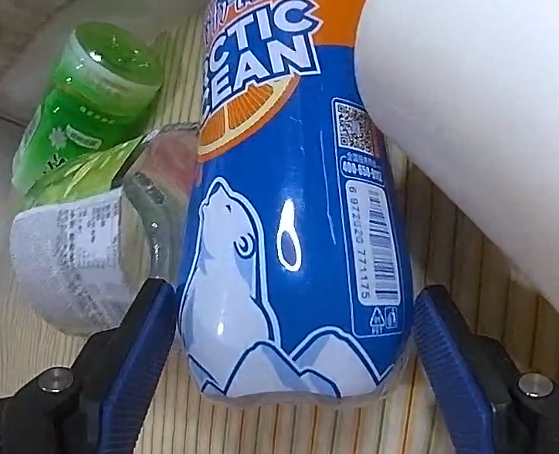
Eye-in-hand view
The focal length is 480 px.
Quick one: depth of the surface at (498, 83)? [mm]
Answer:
Roughly 73 mm from the viewpoint.
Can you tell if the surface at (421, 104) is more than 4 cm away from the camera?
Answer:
yes
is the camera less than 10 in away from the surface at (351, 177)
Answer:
yes
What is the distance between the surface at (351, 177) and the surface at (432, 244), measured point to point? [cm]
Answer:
That's roughly 5.1 cm.
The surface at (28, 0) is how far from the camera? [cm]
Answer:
The depth is 27.7 cm.
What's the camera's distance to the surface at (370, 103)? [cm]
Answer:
10.7 cm from the camera.
